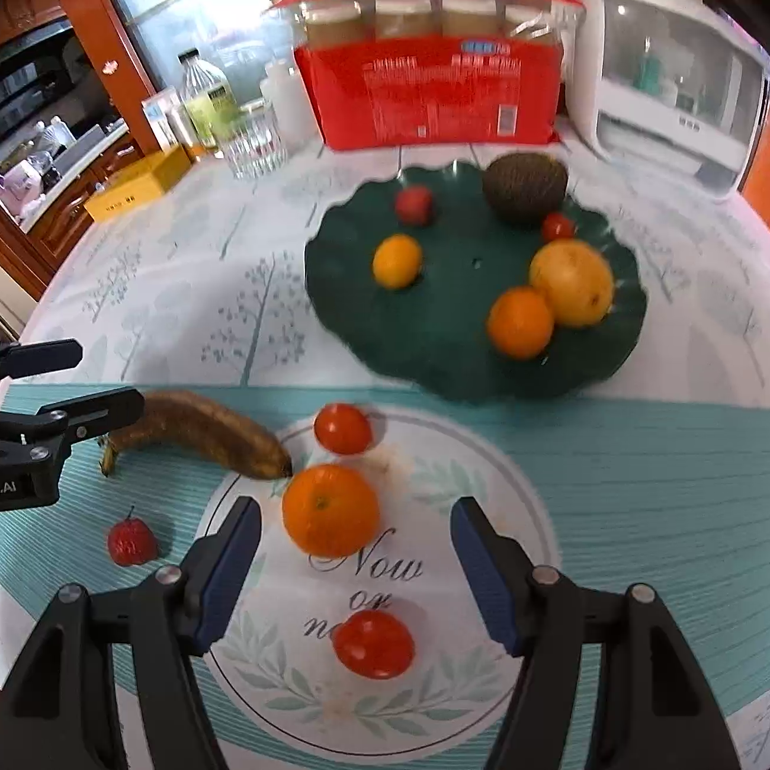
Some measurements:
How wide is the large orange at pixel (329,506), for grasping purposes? 1.7 in
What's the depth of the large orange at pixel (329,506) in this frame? 6.0 in
